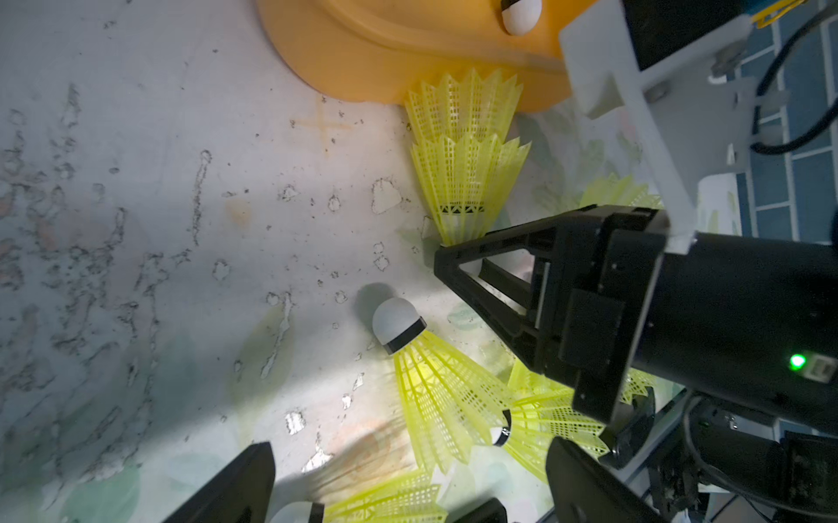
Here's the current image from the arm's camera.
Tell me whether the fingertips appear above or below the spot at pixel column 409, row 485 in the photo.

above

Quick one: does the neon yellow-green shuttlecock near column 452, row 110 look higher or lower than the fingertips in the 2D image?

higher

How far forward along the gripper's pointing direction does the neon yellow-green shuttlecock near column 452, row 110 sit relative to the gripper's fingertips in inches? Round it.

~4 inches

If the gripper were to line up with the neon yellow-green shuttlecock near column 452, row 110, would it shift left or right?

right

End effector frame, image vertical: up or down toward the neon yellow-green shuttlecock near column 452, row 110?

up

